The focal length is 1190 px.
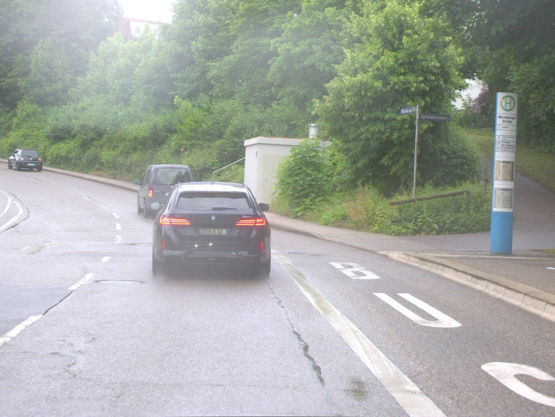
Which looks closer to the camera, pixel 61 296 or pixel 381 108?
pixel 61 296

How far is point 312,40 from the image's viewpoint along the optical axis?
2285 inches

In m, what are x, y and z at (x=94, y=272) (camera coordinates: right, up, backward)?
(-3.07, -1.06, -19.89)

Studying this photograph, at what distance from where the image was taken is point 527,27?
23.4 metres

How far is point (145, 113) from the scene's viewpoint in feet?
259

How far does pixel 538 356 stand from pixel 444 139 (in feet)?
87.4

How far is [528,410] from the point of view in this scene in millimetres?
8424

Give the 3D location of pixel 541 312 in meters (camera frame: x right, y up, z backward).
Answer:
(3.26, -1.28, -14.76)

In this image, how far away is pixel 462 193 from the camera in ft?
110

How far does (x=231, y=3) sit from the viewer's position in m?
74.1

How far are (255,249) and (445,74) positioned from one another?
20.1 m

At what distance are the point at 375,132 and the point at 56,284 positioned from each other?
2020 cm

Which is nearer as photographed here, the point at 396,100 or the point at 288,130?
the point at 396,100

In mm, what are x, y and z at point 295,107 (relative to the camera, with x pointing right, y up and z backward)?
(871, 4771, -56696)

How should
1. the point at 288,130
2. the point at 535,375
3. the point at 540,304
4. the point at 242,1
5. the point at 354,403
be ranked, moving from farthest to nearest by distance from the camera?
1. the point at 242,1
2. the point at 288,130
3. the point at 540,304
4. the point at 535,375
5. the point at 354,403

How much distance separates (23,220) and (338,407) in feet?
101

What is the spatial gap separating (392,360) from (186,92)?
6404 cm

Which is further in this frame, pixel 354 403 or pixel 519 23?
pixel 519 23

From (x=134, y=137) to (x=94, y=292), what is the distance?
196 feet

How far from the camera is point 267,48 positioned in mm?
64917

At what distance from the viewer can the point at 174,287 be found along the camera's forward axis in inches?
697

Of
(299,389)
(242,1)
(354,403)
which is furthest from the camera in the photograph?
(242,1)

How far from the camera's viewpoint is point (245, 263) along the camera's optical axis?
58.5ft
